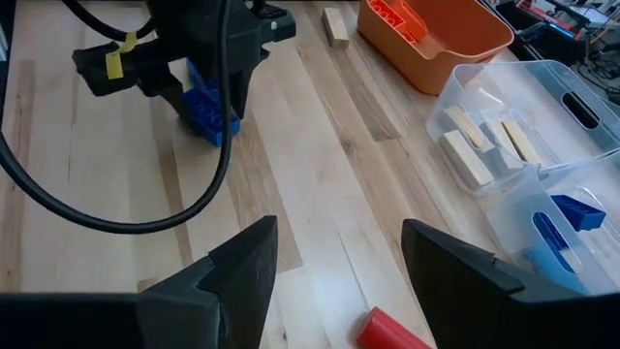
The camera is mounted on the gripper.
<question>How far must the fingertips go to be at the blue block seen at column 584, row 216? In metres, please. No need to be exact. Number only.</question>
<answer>0.36</answer>
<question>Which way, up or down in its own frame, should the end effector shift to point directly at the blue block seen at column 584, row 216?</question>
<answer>down</answer>
